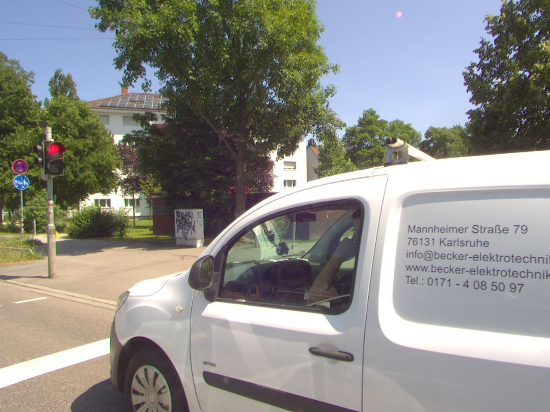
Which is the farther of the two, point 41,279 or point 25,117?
point 25,117

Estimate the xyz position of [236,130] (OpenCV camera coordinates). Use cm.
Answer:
(-157, -300, 1617)

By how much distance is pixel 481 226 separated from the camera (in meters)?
1.52

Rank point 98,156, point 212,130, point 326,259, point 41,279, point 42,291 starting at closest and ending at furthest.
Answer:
point 326,259 → point 42,291 → point 41,279 → point 212,130 → point 98,156

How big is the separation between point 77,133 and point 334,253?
101ft

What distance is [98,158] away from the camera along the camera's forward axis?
3023cm

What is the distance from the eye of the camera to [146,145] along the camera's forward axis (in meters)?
17.2

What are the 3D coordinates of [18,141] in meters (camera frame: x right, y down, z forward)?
(-20.78, -5.03, 32.66)

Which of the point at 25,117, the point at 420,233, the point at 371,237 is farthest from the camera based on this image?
the point at 25,117

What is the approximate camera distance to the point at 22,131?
34.7m

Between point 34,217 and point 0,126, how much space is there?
12.6 metres

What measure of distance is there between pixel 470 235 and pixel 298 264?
2.20m

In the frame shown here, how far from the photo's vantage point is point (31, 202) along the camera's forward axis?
89.2 feet

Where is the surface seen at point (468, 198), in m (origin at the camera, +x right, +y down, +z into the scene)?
(0.82, -0.03, 1.60)

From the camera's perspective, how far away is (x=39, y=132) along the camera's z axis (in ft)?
104

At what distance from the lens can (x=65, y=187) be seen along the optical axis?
1152 inches

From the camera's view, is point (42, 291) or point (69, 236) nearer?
point (42, 291)

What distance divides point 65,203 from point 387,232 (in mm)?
32536

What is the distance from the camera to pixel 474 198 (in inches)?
63.1

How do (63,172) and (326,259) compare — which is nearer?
(326,259)

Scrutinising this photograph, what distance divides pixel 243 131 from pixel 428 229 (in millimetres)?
14826

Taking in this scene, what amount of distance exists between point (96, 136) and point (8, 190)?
27.5ft

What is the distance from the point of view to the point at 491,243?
1433mm
